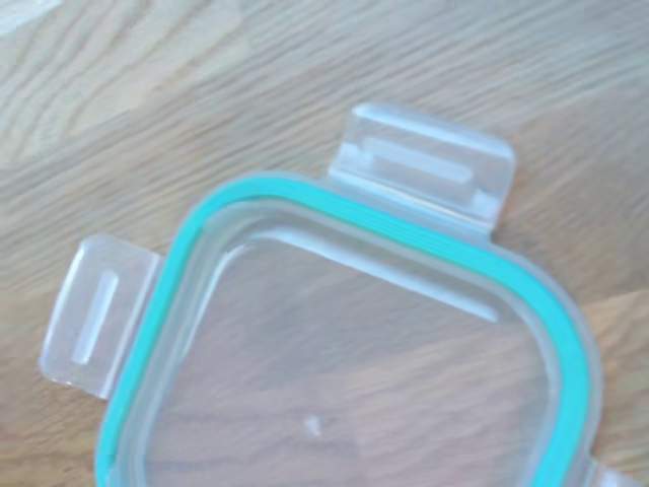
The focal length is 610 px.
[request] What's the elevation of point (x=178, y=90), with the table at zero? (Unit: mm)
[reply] It's 0 millimetres up.
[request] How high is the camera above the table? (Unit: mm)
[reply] The camera is at 169 millimetres.
